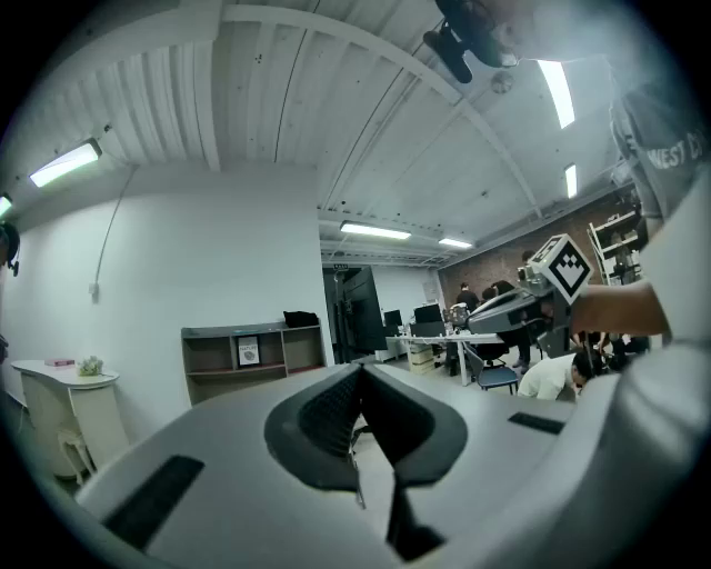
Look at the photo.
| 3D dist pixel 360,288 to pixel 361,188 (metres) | 1.41 |
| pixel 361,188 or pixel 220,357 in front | pixel 220,357 |
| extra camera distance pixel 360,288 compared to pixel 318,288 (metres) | 0.25 |
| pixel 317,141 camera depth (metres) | 1.30 |
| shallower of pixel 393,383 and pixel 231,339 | pixel 393,383 |
